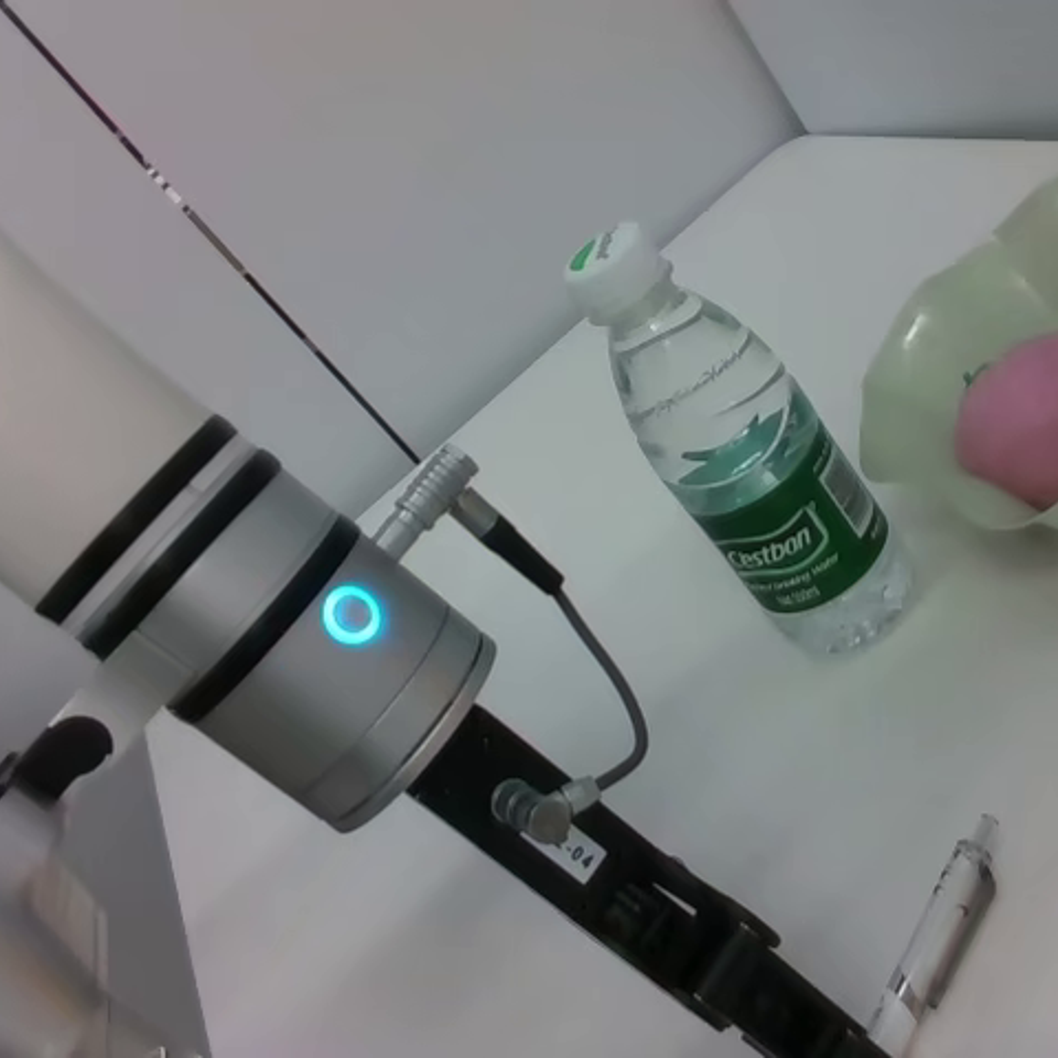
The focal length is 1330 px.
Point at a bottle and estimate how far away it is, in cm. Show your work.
Pixel: (728, 430)
Opposite edges: (589, 245), (880, 633)
Apparent size = √((880 − 589)² + (633 − 245)²) = 485 px
True size ≈ 17.9 cm
Depth = focal length × true size ÷ apparent size = 1330 × 17.9 ÷ 485 = 49.1 cm
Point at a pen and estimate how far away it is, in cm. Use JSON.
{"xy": [964, 893], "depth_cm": 39.2}
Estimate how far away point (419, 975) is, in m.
0.51
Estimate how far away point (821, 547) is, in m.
0.47
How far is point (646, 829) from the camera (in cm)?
49.7
